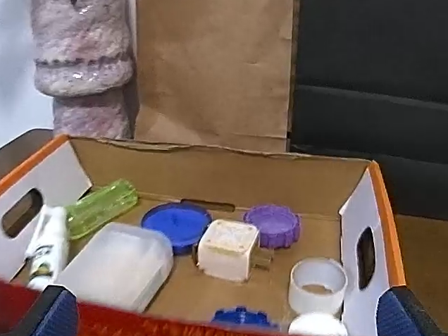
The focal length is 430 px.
(1) Work out the camera-relative left/right, up/down and forward/back move that takes the white spray bottle seen at 48,239 to the spot where the purple lid seen at 271,225 is.
(A) 18.6 centimetres right, 0.8 centimetres up, 5.0 centimetres forward (B) 18.6 centimetres left, 0.8 centimetres up, 5.0 centimetres forward
Solution: (A)
(2) Is the cream plug adapter seen at 229,249 wider than 10 centimetres across?
(A) Yes (B) No
Solution: (B)
(3) Horizontally, relative to the white spray bottle seen at 48,239, is the cream plug adapter seen at 229,249 left or right in the picture?
(A) right (B) left
Solution: (A)
